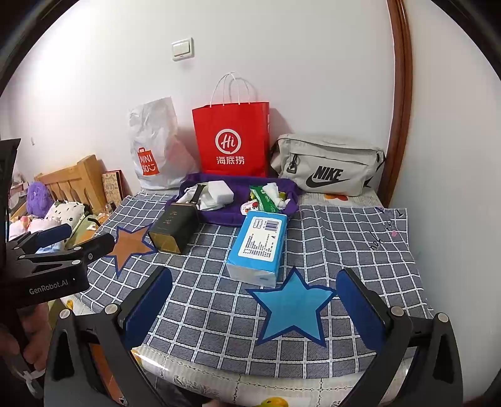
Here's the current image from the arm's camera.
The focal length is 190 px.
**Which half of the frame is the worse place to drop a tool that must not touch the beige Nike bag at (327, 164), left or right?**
right

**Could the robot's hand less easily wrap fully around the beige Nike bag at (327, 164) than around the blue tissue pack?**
yes

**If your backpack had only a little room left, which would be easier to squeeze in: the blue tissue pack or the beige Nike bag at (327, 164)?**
the blue tissue pack

